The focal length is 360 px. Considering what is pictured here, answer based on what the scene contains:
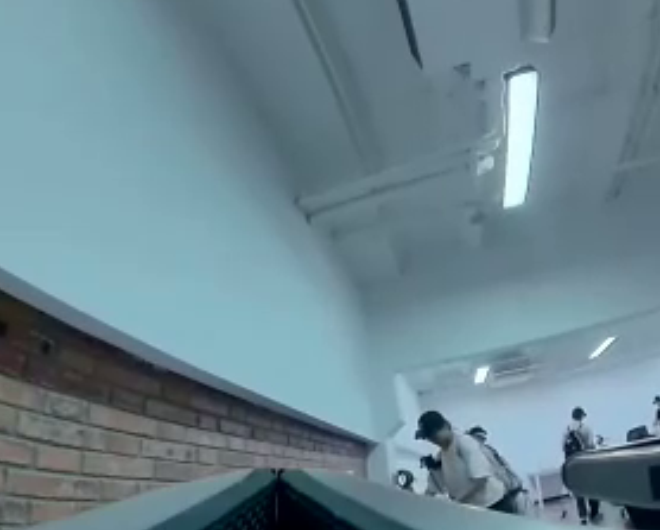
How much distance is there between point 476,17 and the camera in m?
1.58

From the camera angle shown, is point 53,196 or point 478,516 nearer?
point 478,516

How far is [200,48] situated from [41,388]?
1738 millimetres

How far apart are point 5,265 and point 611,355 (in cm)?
680.1

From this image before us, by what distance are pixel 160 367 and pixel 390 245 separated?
2831 mm

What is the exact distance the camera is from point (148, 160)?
1048 millimetres

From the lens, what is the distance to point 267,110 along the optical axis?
2345mm

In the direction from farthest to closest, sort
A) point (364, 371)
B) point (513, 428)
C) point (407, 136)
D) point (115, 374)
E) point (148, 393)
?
1. point (513, 428)
2. point (364, 371)
3. point (407, 136)
4. point (148, 393)
5. point (115, 374)

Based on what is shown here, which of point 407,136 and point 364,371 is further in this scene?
point 364,371

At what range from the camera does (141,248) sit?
918 mm

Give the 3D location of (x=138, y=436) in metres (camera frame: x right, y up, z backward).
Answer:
(-0.538, -0.485, -0.862)

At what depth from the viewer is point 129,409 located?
2.829ft

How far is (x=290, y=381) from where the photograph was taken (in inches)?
63.36

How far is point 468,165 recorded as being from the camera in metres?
2.39

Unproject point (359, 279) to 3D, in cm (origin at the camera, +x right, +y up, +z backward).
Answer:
(32.8, -15.5, -392.9)

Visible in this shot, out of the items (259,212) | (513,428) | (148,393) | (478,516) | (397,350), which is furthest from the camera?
(513,428)

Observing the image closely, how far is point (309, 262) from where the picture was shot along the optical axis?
2432 mm

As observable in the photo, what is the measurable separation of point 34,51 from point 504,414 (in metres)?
6.19

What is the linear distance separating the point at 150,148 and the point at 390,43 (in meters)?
1.81

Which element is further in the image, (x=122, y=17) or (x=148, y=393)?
(x=122, y=17)

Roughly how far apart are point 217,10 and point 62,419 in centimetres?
215.5

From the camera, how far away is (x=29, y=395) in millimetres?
599

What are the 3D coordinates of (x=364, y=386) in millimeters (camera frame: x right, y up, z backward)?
(314, -1058, -3032)
